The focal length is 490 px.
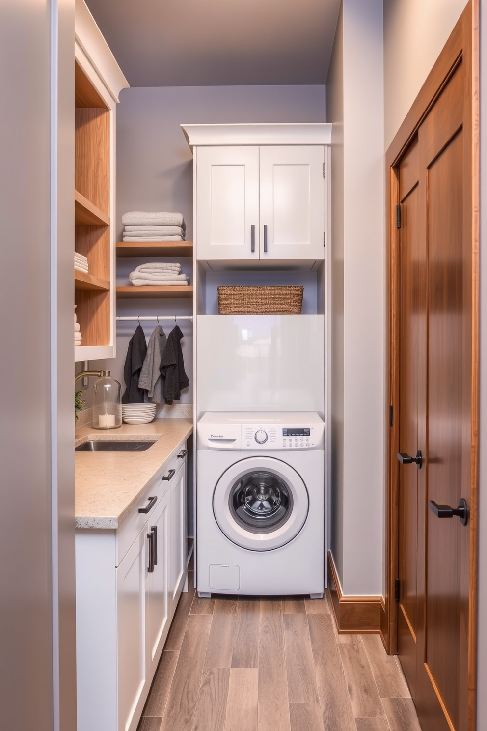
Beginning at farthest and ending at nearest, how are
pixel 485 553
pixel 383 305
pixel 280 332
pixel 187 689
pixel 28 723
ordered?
pixel 280 332 → pixel 383 305 → pixel 187 689 → pixel 485 553 → pixel 28 723

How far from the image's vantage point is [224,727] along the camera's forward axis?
169 centimetres

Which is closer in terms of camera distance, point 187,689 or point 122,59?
point 187,689

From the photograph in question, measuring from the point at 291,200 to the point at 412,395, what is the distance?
53.6 inches

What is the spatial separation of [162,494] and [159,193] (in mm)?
2002

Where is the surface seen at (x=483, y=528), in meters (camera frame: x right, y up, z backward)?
(0.52, -0.36, -1.07)

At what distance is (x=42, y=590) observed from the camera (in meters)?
0.62

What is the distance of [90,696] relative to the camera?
4.39ft

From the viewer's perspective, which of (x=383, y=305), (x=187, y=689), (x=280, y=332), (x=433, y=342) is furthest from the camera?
(x=280, y=332)

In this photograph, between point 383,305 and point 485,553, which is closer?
point 485,553

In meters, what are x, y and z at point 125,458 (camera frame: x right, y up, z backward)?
(-0.49, -0.38, -2.03)

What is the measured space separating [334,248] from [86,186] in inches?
49.3

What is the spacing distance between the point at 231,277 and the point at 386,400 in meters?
1.37

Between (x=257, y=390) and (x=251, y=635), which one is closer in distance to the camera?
(x=251, y=635)

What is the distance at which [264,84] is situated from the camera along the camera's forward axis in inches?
122

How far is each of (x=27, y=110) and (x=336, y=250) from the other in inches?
81.3

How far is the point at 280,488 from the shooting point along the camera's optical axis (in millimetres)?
2586

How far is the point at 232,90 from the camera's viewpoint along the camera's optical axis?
3.11m

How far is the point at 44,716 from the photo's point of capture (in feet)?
2.08

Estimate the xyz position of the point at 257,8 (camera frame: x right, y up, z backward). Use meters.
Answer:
(0.07, 1.72, -2.37)

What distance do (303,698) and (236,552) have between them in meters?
0.80

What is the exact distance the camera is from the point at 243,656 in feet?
6.86

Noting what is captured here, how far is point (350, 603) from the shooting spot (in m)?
2.26
